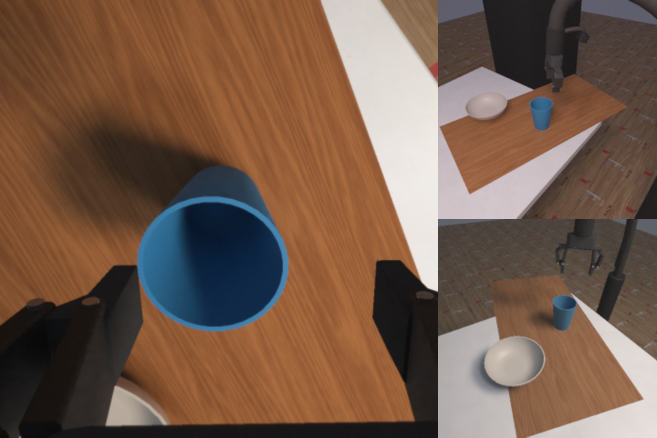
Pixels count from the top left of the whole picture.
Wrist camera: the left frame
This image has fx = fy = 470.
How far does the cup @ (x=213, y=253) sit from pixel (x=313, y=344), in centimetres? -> Approx. 13.4 cm
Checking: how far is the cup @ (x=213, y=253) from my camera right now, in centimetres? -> Approx. 34.0 cm
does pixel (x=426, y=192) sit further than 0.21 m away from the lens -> Yes
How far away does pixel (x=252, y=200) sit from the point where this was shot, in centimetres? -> Approx. 26.2 cm
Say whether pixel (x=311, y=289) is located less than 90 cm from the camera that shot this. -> Yes
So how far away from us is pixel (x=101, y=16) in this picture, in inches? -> Approx. 12.4 in
